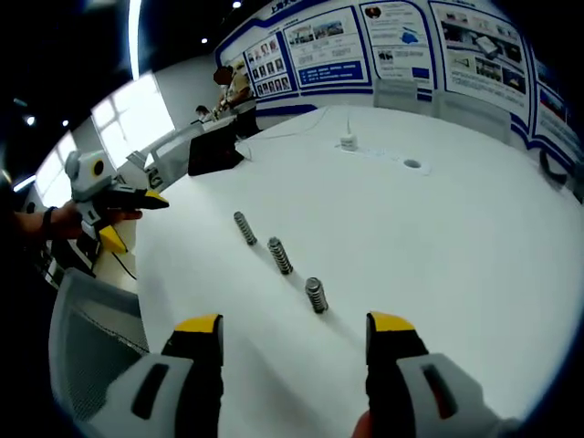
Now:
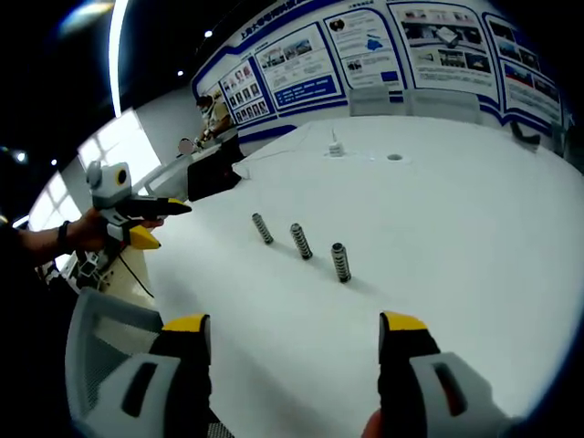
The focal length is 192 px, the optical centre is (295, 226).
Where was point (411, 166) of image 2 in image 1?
[428, 177]
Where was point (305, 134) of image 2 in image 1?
[318, 120]
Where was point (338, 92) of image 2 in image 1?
[364, 79]
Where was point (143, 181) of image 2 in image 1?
[152, 146]
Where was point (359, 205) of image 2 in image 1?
[359, 217]
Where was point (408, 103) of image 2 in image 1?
[436, 104]
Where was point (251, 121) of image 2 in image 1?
[271, 96]
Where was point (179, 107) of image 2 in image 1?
[201, 72]
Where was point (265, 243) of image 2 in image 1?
[248, 243]
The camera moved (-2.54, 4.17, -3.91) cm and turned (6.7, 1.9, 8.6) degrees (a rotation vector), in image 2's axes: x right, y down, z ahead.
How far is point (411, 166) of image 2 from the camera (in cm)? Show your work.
In image 1: (428, 177)
Lens distortion: too large to triangulate
Estimated depth ≈ 36.5 cm
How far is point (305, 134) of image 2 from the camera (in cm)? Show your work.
In image 1: (318, 120)
Lens distortion: too large to triangulate
Estimated depth ≈ 86.6 cm
